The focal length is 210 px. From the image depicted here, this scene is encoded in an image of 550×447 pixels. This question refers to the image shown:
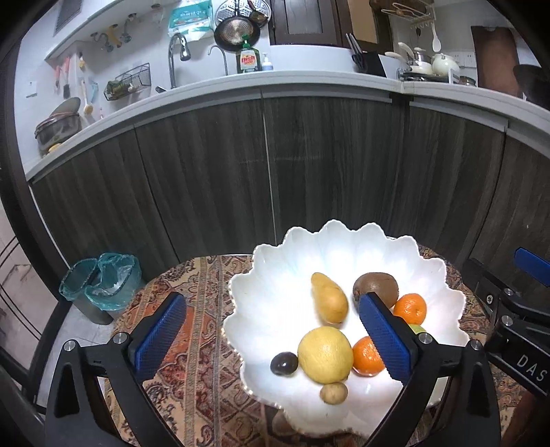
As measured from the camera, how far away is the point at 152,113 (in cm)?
47.4

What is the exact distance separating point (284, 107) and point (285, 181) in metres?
0.224

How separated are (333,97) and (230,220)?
20.03 inches

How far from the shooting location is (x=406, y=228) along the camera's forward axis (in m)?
0.612

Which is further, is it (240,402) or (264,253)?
(264,253)

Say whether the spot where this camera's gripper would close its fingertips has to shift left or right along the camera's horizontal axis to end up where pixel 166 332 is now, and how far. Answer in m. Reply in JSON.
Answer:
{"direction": "left", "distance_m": 0.048}

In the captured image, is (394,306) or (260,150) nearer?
(394,306)

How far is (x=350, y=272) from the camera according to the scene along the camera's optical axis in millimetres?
301

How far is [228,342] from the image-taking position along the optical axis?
0.578 feet

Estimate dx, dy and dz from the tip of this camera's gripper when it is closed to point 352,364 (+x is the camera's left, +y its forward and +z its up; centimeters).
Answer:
(-7.8, 3.8, -9.3)

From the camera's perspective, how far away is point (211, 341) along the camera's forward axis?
23.9cm

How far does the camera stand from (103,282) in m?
0.681

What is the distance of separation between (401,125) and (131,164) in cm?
88.4

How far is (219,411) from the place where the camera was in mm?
163

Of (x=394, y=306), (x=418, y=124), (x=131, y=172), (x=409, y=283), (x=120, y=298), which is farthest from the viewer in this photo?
(x=120, y=298)

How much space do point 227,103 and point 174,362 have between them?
0.587 m

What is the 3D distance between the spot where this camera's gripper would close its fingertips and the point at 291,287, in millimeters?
164

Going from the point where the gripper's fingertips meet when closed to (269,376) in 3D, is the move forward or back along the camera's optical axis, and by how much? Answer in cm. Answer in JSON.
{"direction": "forward", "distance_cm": 4.6}

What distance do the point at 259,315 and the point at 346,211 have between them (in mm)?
564

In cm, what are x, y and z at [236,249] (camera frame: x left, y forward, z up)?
(13.5, 77.5, -5.7)

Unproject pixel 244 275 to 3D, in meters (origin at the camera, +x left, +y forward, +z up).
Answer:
(0.035, 0.252, -0.051)

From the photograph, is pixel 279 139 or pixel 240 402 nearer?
pixel 240 402

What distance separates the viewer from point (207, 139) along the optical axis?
0.545m

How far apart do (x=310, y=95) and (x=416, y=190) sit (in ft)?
1.370

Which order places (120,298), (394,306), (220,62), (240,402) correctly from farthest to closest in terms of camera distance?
(220,62) → (120,298) → (394,306) → (240,402)

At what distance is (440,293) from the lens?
7.96 inches

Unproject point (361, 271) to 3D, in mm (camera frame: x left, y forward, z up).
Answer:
(-134, 298, -57)
